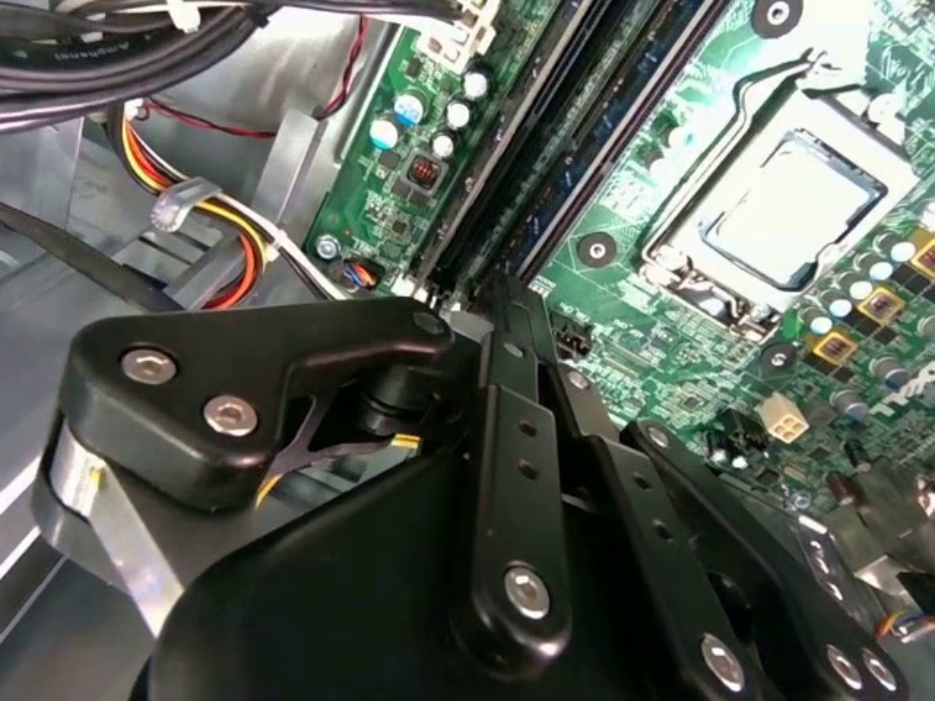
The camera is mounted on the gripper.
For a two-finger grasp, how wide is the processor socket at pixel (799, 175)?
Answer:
5.2 centimeters.
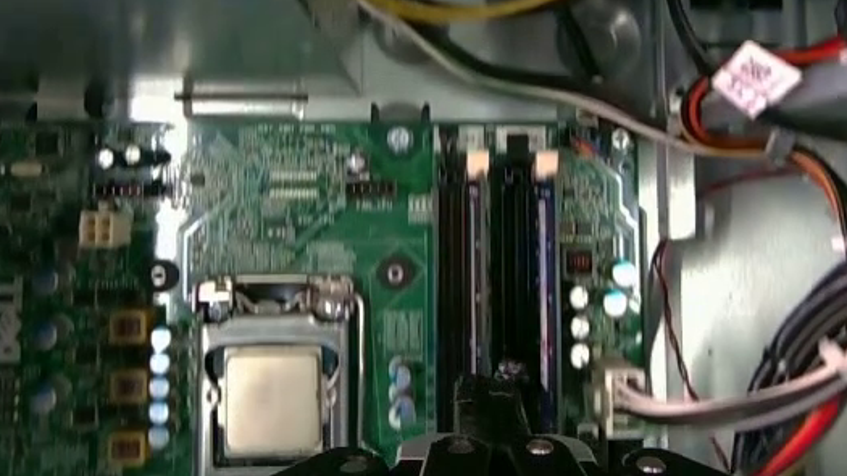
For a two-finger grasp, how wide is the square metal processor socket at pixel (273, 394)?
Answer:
3.1 centimeters.
